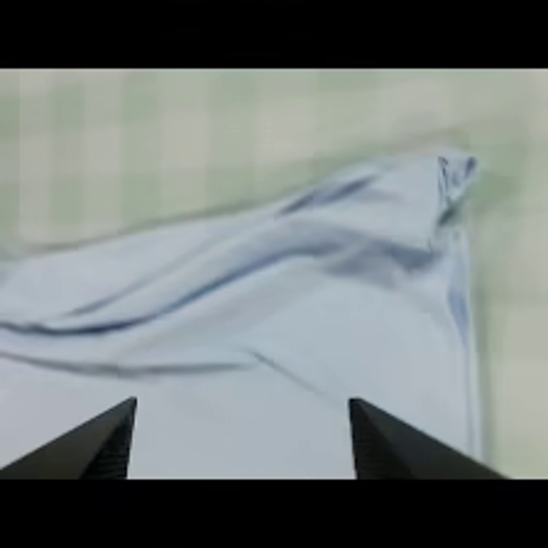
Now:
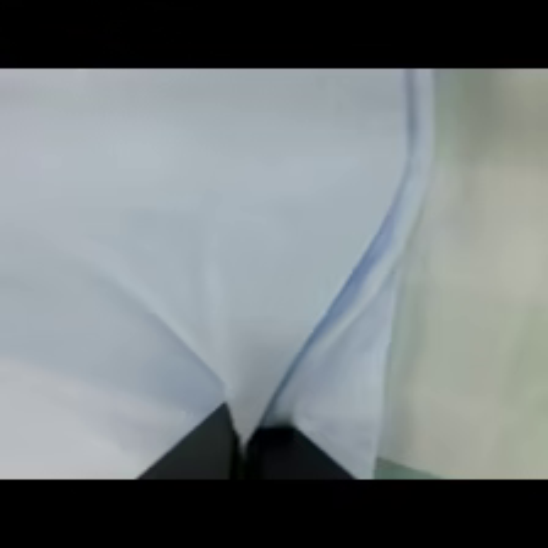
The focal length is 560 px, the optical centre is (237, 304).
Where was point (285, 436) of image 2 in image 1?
on the gripper
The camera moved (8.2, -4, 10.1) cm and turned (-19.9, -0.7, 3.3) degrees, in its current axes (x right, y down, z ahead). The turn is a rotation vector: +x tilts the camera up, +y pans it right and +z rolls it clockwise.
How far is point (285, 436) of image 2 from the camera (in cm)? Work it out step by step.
In image 1: it moves with the camera, so can't triangulate
Depth by eye ≈ 15.8 cm
